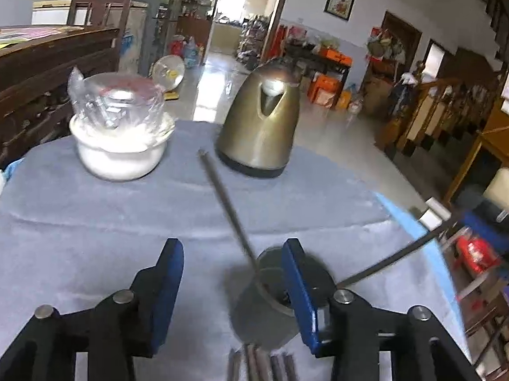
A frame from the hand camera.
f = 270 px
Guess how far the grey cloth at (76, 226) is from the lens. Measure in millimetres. That's 326 mm.
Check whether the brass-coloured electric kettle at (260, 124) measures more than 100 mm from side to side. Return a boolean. true
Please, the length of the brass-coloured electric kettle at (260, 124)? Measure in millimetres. close to 234 mm
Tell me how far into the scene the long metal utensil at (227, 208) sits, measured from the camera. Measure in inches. That's 17.4 in.
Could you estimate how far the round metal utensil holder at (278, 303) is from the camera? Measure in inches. The camera is 8.0 in from the round metal utensil holder at (278, 303).
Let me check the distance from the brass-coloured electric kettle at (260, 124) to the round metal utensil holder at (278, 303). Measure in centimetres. Looks like 35.3 cm.
